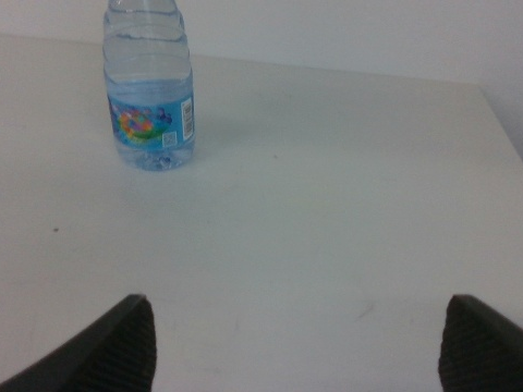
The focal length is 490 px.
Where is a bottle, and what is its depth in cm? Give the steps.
Pixel: (148, 74)
Opposite edges: (107, 86), (192, 83)
Size in the image = √((192 - 107)² + (86 - 83)²) = 85 px
Actual size ≈ 6.2 cm
Depth = focal length × actual size / size in the image = 490 × 6.2 / 85 = 35.7 cm
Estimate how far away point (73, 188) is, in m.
0.377
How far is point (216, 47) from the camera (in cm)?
60.4
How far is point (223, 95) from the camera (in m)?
0.527
